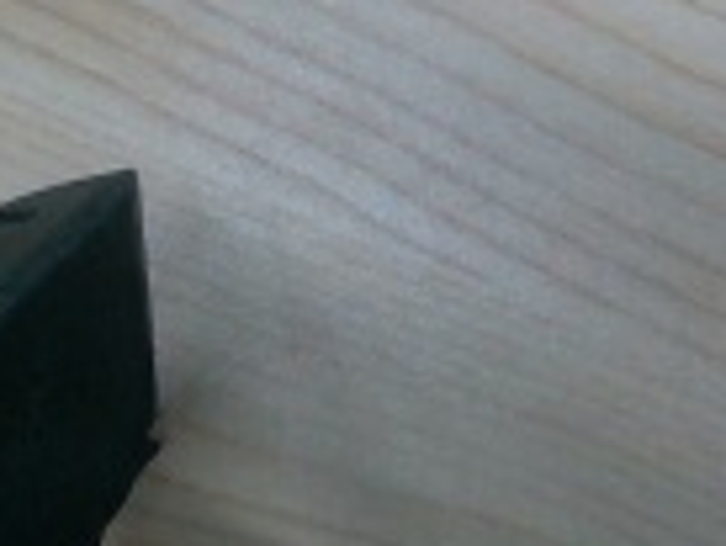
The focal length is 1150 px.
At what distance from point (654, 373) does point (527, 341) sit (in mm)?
12

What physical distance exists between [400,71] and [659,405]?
4.2 centimetres

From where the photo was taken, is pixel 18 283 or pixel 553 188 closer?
pixel 18 283

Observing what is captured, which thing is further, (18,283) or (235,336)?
(235,336)

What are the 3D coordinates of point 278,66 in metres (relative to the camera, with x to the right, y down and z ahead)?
(-0.008, -0.021, 0.118)

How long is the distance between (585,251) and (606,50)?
23mm

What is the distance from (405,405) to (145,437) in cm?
2.2

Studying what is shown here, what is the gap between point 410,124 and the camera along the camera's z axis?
114 millimetres

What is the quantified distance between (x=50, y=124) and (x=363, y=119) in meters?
0.03

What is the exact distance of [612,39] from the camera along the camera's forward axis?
11.5cm

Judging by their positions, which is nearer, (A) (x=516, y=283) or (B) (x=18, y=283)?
(B) (x=18, y=283)

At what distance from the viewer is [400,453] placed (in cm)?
10.1

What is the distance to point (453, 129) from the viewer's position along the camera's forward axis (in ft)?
0.37

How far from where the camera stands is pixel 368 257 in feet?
0.36

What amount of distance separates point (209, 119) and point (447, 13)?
1.05 inches

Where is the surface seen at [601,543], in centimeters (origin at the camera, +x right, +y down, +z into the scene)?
(2.0, 2.2, 9.6)

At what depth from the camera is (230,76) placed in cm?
11.8

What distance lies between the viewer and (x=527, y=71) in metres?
0.12

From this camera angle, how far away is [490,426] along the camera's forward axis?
10.1 cm

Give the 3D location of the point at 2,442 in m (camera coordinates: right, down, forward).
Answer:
(-0.021, 0.010, 0.072)

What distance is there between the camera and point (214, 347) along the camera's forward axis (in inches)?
4.20
